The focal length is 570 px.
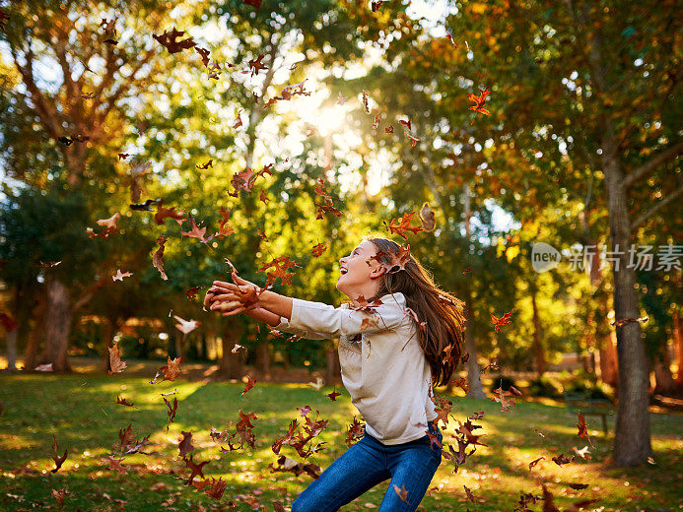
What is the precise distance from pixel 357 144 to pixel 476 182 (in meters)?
13.8

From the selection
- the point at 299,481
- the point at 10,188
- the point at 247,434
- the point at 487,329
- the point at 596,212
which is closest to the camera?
the point at 247,434

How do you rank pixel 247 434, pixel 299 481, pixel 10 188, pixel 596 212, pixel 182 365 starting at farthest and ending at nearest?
pixel 182 365 → pixel 10 188 → pixel 596 212 → pixel 299 481 → pixel 247 434

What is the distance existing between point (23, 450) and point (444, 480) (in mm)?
6149

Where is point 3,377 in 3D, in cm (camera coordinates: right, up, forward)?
(-1170, -422, 2004)

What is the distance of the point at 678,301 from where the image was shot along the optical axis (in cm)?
2197

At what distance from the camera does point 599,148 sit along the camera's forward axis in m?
10.0

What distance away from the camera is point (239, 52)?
21.2 metres

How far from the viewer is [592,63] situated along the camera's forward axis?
372 inches

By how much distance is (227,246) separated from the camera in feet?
70.7

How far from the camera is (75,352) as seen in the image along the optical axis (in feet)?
140

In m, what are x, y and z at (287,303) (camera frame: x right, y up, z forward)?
(-0.24, -0.21, 2.56)

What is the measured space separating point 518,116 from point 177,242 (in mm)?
15559

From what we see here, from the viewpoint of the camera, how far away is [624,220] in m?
9.25

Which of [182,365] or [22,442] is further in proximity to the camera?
[182,365]

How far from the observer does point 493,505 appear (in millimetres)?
7000

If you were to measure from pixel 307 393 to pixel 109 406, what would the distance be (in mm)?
7357

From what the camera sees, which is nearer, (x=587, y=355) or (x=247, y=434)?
(x=247, y=434)

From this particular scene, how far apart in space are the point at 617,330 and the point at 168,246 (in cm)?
1943

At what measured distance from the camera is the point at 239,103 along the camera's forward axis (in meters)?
22.2

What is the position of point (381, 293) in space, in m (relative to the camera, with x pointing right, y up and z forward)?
(0.22, -0.21, 3.10)

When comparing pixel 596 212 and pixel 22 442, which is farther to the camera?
pixel 596 212

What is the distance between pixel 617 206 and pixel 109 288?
2452 cm
